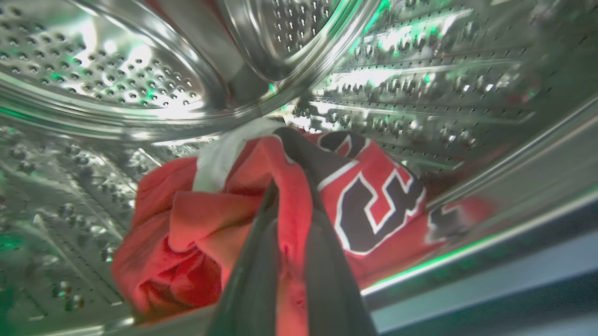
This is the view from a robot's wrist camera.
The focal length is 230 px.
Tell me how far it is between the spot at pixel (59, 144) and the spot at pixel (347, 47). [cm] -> I'd say 37.8cm.
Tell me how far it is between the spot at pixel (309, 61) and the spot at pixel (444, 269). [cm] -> I'd say 32.1cm.
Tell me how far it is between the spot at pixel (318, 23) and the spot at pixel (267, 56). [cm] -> I'd say 8.3cm.
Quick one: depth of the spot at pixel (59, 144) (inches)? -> Depth: 9.8in.
